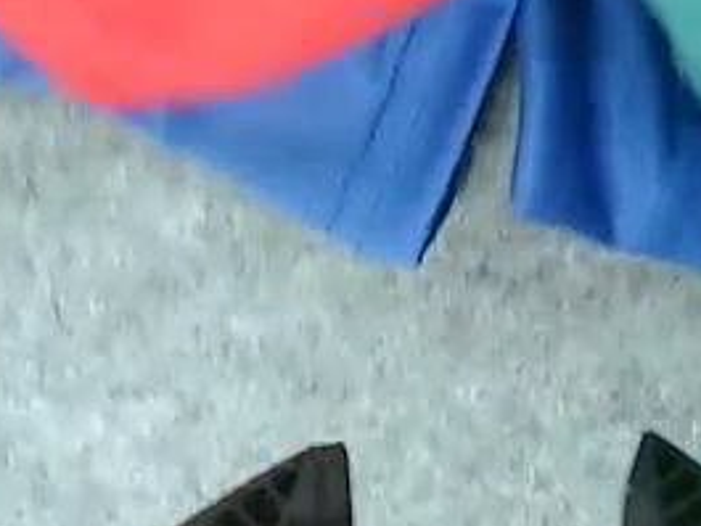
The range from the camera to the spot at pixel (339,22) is 17.6 centimetres.
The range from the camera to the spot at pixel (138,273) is 26.6 centimetres.
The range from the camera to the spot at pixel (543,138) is 20.5 centimetres.
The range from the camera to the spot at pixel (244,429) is 26.7 centimetres.
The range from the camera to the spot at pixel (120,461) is 27.5 centimetres.
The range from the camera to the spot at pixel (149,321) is 26.8 centimetres.
